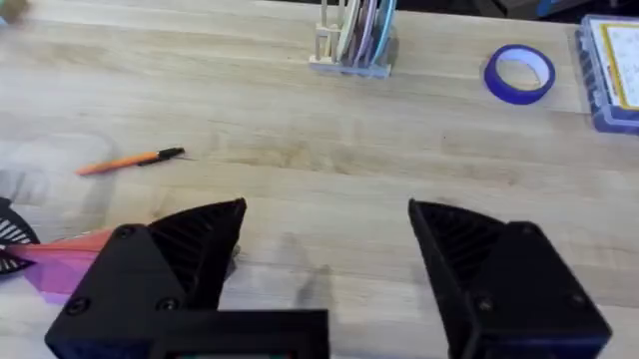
Now determine: the point at (x=179, y=196) or the point at (x=408, y=52), which is farther from the camera?
a. the point at (x=179, y=196)
b. the point at (x=408, y=52)
b

please estimate depth for the bag @ (x=60, y=253)
a. 13.4 cm
b. 22.4 cm
c. 37.2 cm
d. 62.0 cm
c

the depth at the point at (x=596, y=266)?
a. 25.8 cm
b. 45.4 cm
b

depth of the point at (x=278, y=241)
a. 66.7 cm
b. 23.2 cm
c. 46.9 cm
d. 32.9 cm
c

what's the real distance the point at (x=364, y=330) to the bag @ (x=60, y=253)
a. 33.7 cm
b. 15.6 cm
c. 7.2 cm
a

does the point at (x=364, y=330) exceed 30 cm in distance from the camera
a. No
b. Yes
b

Is the point at (x=344, y=110) more than 40 cm from where the picture was taken?
a. No
b. Yes
b

Checking: how far is the point at (x=457, y=111) from my camera right now?
a. 163.9 cm
b. 94.5 cm
c. 31.4 cm
d. 54.5 cm
d

